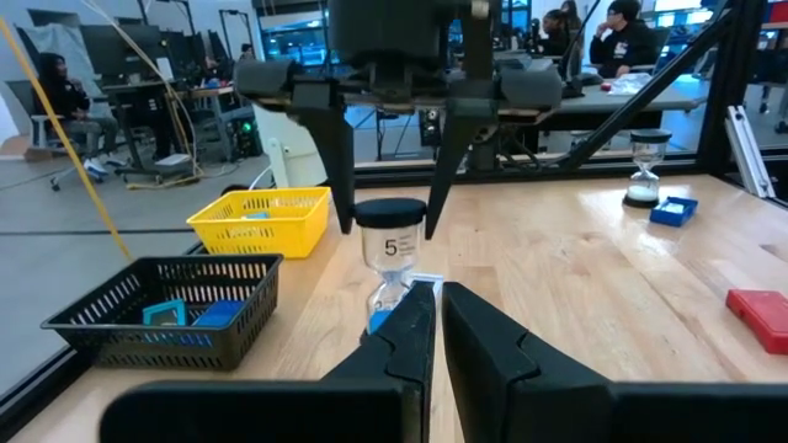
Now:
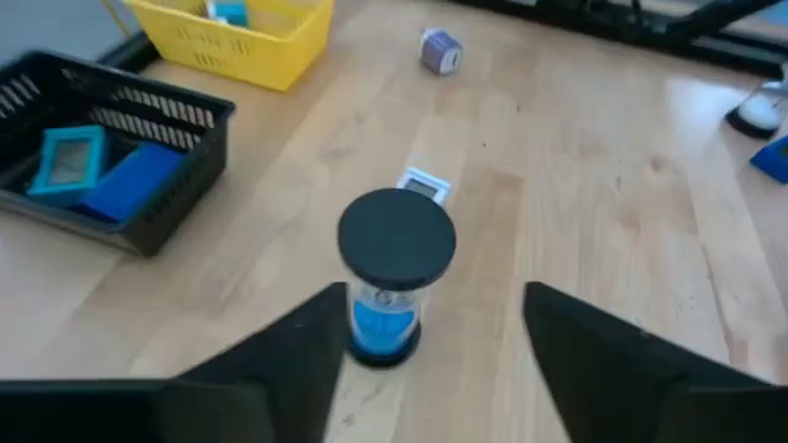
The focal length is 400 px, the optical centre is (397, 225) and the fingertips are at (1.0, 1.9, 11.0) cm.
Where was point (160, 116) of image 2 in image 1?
[227, 280]
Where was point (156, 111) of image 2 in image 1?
[224, 277]
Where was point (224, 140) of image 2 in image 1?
[277, 281]
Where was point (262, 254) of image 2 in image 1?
[317, 350]
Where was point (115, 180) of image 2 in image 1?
[203, 319]
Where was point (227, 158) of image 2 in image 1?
[277, 297]
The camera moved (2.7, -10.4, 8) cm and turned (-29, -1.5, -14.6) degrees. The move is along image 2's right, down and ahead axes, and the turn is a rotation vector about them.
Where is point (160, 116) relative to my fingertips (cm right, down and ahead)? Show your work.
Match in image 1: (227, 280)
Lens distortion: small
Without the rotation = (227, 280) rotated by (29, 1.5, 14.6) degrees = (243, 24)
Parallax in y = 24 - 116 = -92 px
Pixels from centre = 24 - 225 = -201 px
Depth = (focal length * move down - pixels from centre * move ahead) / parallax = (400 * (-10.4) - (-201) * 8) / (-92) = (-4160 - (-1608)) / (-92) = -2552 / (-92) = 27.7 cm
Right of the camera: about -16.6 cm
Down from the camera: about -7.7 cm
Offset = (right, down, depth) - fingertips = (-16.6, -7.7, 27.7) - (1.0, 1.9, 11.0) = (-17.6, -9.6, 16.7) cm
Is that point where the fingertips would close? no
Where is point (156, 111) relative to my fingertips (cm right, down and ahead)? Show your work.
Match in image 1: (224, 277)
Lens distortion: small
Without the rotation = (224, 277) rotated by (29, 1.5, 14.6) degrees = (240, 19)
Parallax in y = 19 - 111 = -92 px
Pixels from centre = 19 - 225 = -206 px
Depth = (focal length * move down - pixels from centre * move ahead) / parallax = (400 * (-10.4) - (-206) * 8) / (-92) = (-4160 - (-1648)) / (-92) = -2512 / (-92) = 27.3 cm
Right of the camera: about -16.6 cm
Down from the camera: about -7.9 cm
Offset = (right, down, depth) - fingertips = (-16.6, -7.9, 27.3) - (1.0, 1.9, 11.0) = (-17.6, -9.8, 16.3) cm
Is that point where the fingertips would close? no
